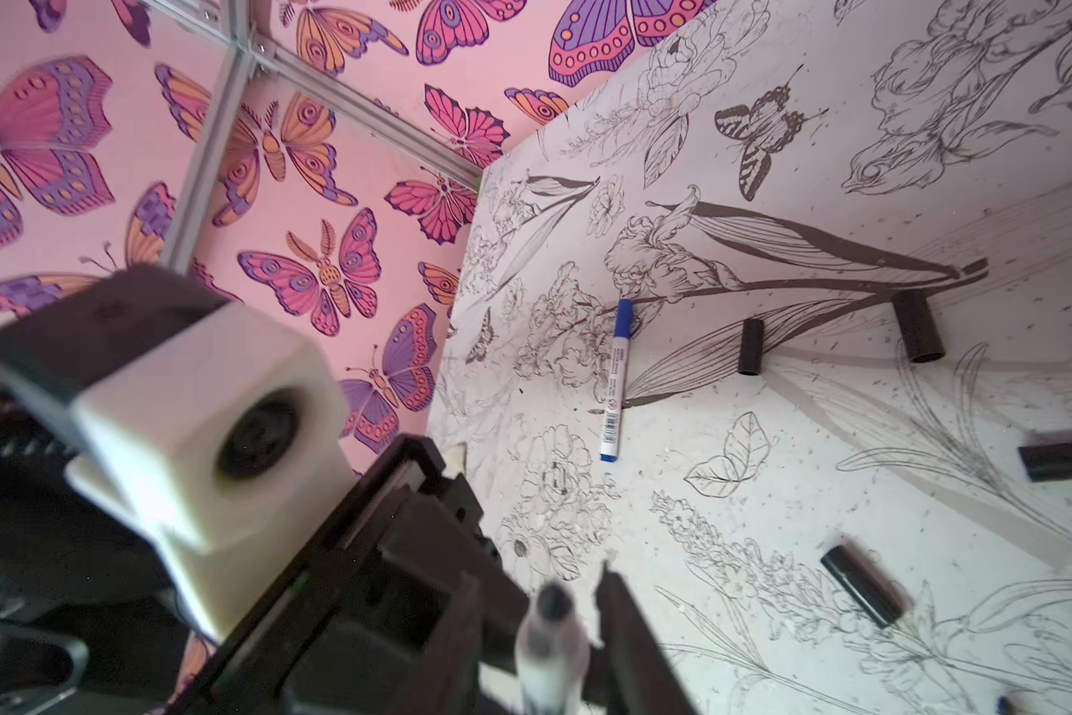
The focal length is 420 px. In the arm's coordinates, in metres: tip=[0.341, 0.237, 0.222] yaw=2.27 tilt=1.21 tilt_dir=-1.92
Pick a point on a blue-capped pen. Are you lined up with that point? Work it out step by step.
Blue-capped pen: pixel (616, 379)
Going straight down, the gripper lands at: (861, 595)
Error right in the image ≈ -0.134 m
Error up in the image ≈ 0.157 m
Image right, in the arm's axes = (cos(yaw), sin(yaw)) = (cos(2.27), sin(2.27)) = (-0.644, 0.765)
Image up, in the arm's axes = (-sin(yaw), cos(yaw)) = (-0.765, -0.644)
Move = error right * image right + error up * image up = -0.134 * (-0.644, 0.765) + 0.157 * (-0.765, -0.644) = (-0.034, -0.204) m
New position = tip + move = (0.341, 0.237) + (-0.034, -0.204) = (0.307, 0.033) m
Distance to move = sqrt((-0.034)^2 + (-0.204)^2) = 0.207 m
Lined up (within 0.02 m)? 0.207 >= 0.02, so no
